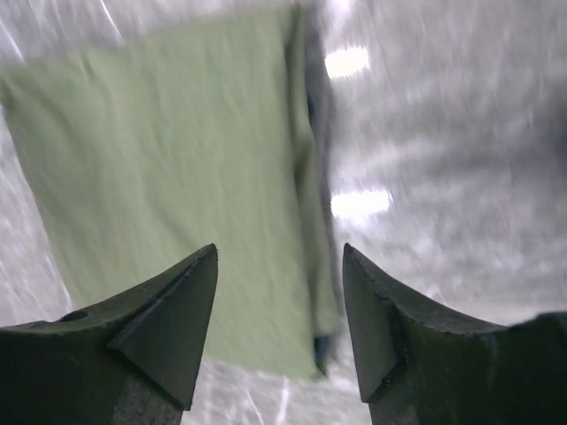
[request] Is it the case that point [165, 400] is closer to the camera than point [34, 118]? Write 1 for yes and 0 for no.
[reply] 1
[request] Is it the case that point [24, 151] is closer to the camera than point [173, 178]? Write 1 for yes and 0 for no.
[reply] 0
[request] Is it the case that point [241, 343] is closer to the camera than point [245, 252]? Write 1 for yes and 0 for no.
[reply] 0
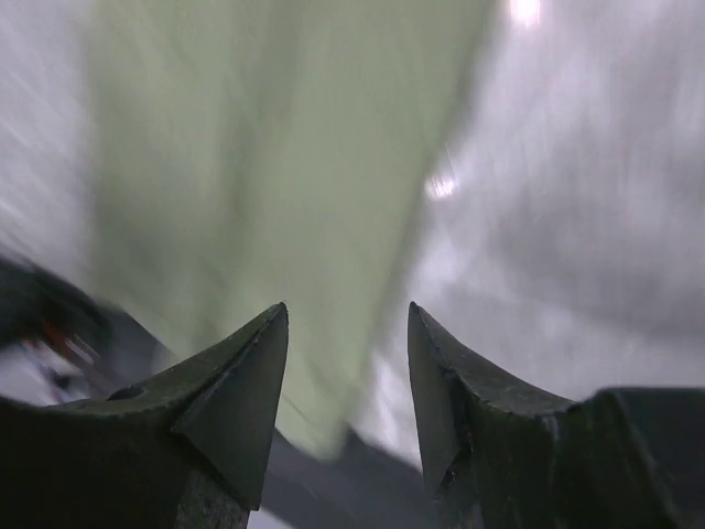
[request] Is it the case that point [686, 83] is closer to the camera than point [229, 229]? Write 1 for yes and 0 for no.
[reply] 1
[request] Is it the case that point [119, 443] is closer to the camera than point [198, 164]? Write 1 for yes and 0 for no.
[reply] 1
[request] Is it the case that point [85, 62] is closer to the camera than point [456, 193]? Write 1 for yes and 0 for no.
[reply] 0
